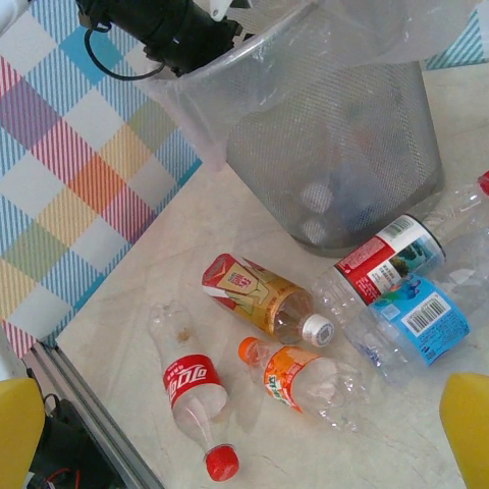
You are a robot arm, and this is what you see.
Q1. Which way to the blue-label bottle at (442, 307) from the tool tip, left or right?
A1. Right

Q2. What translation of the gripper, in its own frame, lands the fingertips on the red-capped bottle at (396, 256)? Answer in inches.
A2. Right: 6.1 in, then down: 4.2 in, then forward: 10.8 in

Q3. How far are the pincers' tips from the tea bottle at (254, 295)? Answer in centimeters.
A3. Roughly 35.2 cm

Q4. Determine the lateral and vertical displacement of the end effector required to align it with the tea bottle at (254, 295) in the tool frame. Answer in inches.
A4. Right: 0.8 in, then down: 6.8 in

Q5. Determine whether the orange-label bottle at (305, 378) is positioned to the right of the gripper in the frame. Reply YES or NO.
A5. YES

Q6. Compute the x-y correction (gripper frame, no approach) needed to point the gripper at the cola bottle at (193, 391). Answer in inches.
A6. Left: 1.8 in, then down: 9.8 in

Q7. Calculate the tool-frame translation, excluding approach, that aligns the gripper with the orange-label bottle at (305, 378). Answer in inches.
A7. Right: 2.4 in, then down: 7.4 in

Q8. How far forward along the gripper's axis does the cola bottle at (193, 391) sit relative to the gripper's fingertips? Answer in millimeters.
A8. Roughly 240 mm

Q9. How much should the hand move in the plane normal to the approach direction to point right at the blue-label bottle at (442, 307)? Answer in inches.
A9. Right: 6.6 in, then down: 4.5 in

